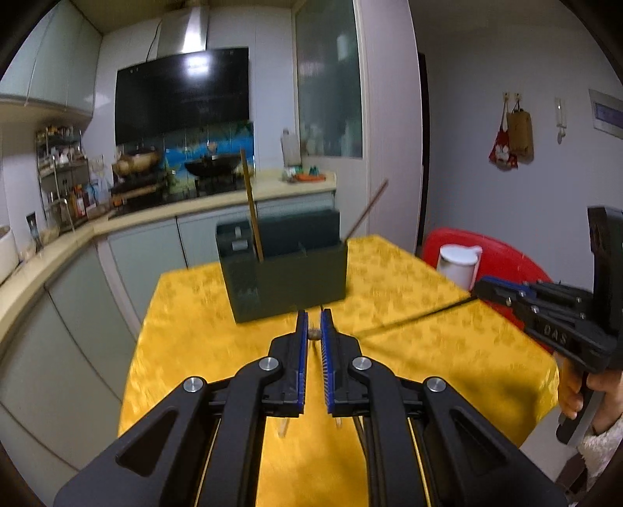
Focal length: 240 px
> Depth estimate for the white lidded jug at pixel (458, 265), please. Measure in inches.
24.4 in.
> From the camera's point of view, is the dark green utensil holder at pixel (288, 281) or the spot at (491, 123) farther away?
The spot at (491, 123).
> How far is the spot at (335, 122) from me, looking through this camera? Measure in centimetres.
101.1 cm.
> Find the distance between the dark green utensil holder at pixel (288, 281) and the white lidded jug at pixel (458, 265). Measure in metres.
0.530 m.
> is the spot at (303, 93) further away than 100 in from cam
No.
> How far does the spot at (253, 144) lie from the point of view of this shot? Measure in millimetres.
1395 mm.
